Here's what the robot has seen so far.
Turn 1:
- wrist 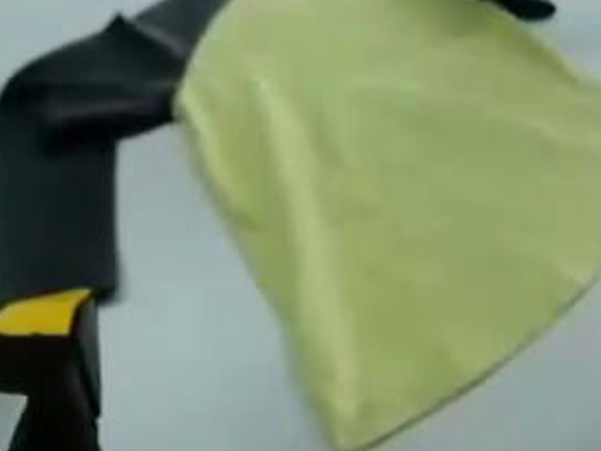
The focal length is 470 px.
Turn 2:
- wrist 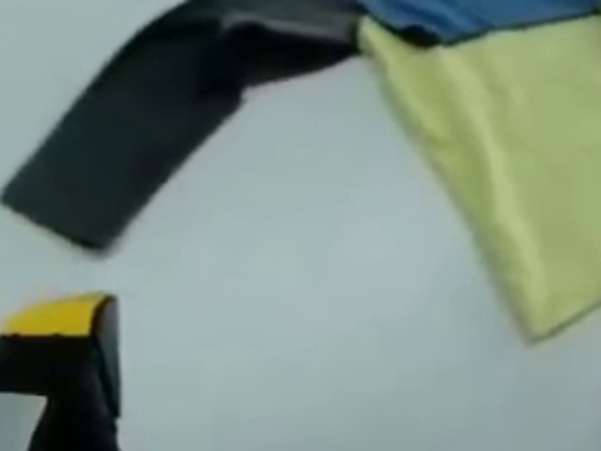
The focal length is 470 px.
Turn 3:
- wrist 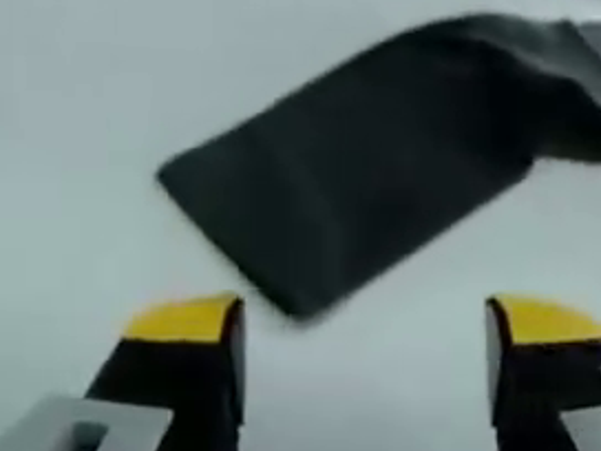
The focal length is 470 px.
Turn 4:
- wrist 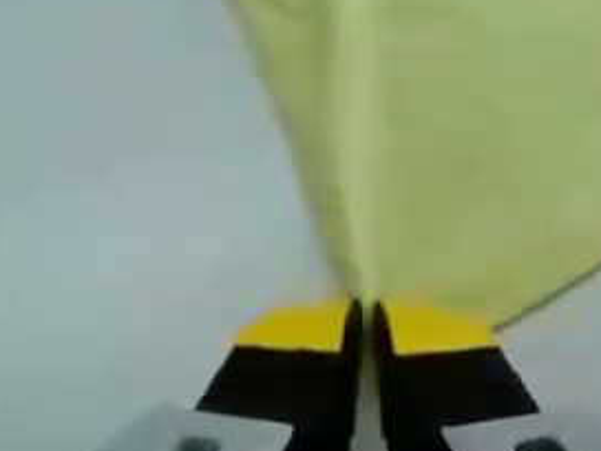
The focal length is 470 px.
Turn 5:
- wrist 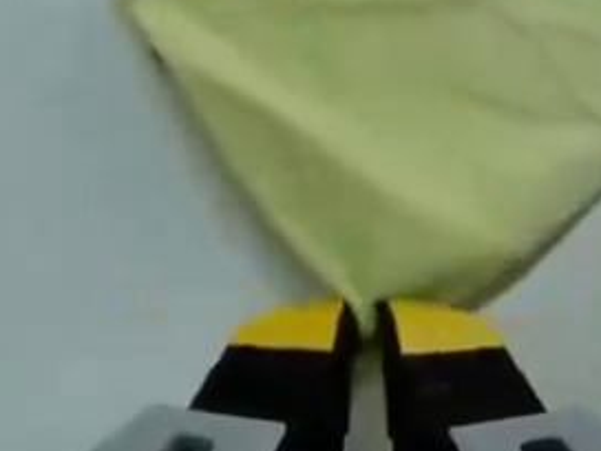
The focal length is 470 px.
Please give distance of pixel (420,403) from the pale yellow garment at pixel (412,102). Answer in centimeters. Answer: 12.9 cm.
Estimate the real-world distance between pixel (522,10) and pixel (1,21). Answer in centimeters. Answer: 29.9 cm.
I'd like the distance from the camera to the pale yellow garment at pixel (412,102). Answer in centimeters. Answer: 17.5 cm.
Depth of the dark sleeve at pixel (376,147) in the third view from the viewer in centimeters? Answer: 20.7 cm.
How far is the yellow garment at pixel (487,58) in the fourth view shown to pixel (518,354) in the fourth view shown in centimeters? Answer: 10.8 cm.
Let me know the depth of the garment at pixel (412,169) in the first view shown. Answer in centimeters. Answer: 29.8 cm.
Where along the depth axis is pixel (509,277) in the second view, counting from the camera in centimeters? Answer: 24.0 cm.
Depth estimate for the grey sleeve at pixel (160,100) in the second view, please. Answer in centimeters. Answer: 29.3 cm.
